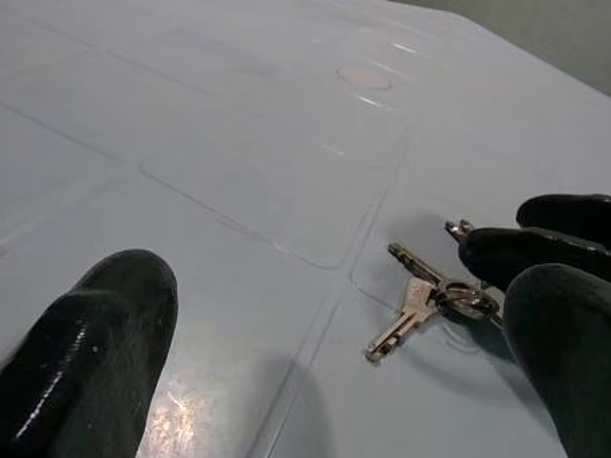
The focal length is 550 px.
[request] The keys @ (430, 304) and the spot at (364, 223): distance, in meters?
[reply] Somewhere around 0.059 m.
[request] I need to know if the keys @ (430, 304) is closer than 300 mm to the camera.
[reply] Yep
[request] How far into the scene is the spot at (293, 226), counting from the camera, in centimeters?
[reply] Roughly 24.4 cm from the viewpoint.
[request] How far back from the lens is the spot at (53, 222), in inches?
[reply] It's 8.3 in away.
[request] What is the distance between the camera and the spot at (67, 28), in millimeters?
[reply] I'd estimate 411 mm.
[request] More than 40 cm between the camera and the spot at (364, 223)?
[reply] Nope
